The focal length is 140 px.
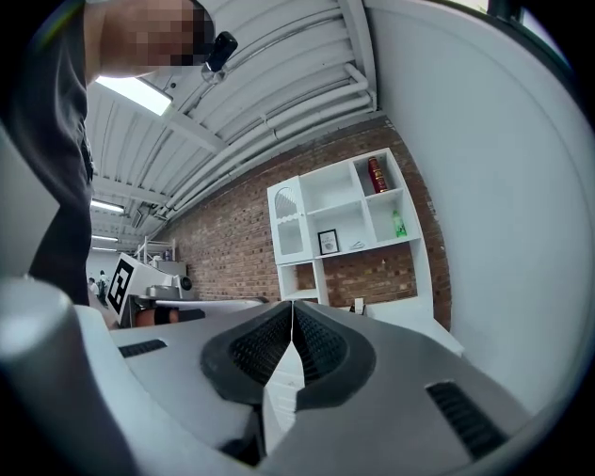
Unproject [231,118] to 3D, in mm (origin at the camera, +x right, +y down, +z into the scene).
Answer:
(-774, -1404, 1264)

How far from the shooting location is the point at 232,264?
1.701 metres

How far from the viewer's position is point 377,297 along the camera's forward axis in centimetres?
102.1

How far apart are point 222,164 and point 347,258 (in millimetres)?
1874

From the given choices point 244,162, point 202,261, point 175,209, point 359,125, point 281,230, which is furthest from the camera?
point 175,209

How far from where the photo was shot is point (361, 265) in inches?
43.51

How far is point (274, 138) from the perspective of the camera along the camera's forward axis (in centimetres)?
129.5

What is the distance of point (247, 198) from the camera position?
67.54 inches

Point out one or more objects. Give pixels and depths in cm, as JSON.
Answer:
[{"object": "green bottle", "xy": [397, 224], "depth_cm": 91.3}, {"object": "red book", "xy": [376, 174], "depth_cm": 83.9}]

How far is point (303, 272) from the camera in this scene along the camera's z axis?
4.265 feet

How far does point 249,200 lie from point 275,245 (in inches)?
36.22

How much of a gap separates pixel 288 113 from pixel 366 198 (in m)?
1.033

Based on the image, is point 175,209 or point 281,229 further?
point 175,209

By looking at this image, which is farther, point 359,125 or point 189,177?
point 189,177

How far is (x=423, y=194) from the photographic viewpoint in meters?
0.932

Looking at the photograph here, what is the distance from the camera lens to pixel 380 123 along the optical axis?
1115 millimetres

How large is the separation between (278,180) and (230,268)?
1.253 metres

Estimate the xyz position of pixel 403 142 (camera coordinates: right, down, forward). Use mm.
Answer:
(1015, -905, 1014)
